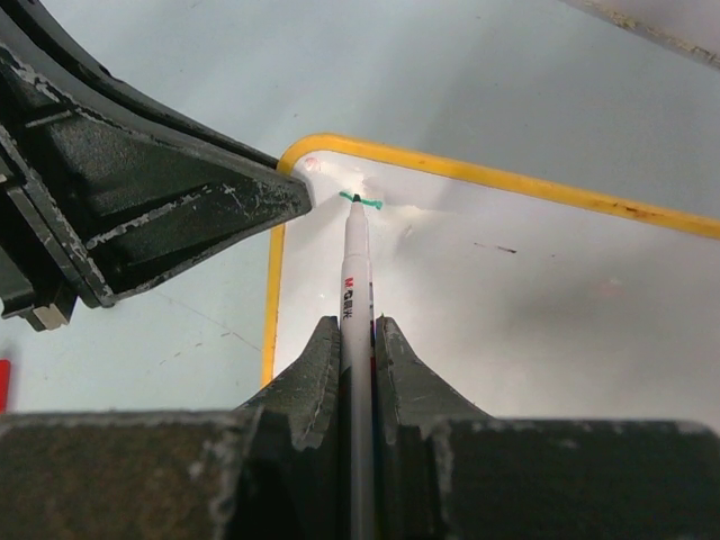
Input: what is the distance from camera to pixel (549, 149) minus the distance to pixel (330, 169)
A) 19.1 cm
B) 9.2 cm
Output: A) 19.1 cm
Input: How far would I have to move to get from pixel (330, 169) to pixel (242, 135) in a straight line?
A) 11.3 cm
B) 22.5 cm
Output: B) 22.5 cm
Input: I need to know if pixel (657, 32) is closer than 25 cm to the camera.
A) Yes
B) No
Output: B) No
Input: Between pixel (677, 167) and pixel (714, 281), which is nearer the lens?
A) pixel (677, 167)
B) pixel (714, 281)
Output: B) pixel (714, 281)
